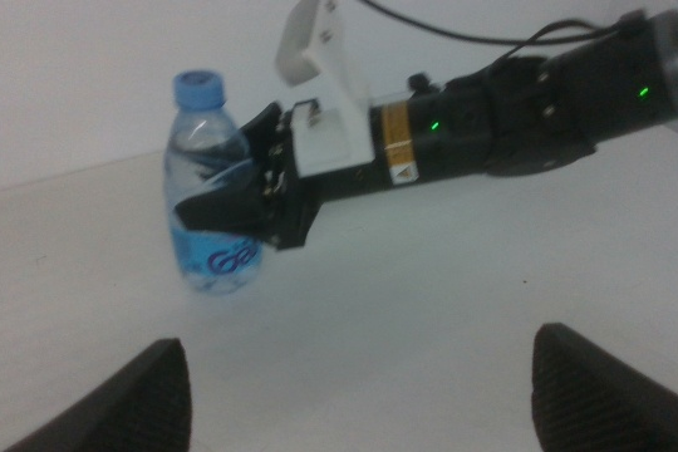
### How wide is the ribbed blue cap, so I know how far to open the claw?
2.9 cm

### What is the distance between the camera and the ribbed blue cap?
35.1 cm

